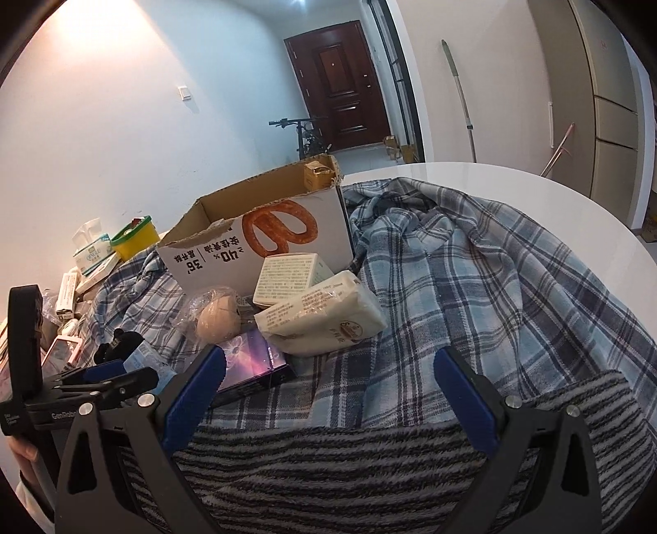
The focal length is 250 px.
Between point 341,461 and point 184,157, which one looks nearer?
point 341,461

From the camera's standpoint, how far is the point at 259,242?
0.758 ft

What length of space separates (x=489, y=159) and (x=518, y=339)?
5.226 feet

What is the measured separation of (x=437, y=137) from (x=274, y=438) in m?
1.59

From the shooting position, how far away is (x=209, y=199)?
13.09 inches

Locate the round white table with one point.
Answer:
(554, 206)

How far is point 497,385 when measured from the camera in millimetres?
123

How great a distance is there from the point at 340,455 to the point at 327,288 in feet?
0.31

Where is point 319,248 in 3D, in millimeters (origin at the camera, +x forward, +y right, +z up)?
(233, -8, 24)

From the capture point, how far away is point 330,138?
3.75m

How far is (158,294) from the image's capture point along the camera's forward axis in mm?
343

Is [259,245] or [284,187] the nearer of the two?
[259,245]

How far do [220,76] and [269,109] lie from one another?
0.87 meters

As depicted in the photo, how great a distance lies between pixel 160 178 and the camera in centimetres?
90.8

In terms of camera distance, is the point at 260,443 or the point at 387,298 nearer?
the point at 260,443

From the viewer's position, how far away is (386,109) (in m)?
3.27

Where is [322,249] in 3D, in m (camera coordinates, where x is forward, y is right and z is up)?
(0.233, -0.005, 0.023)

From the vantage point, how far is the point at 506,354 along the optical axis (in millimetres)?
133

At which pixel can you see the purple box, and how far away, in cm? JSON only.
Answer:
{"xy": [255, 362], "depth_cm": 17.9}
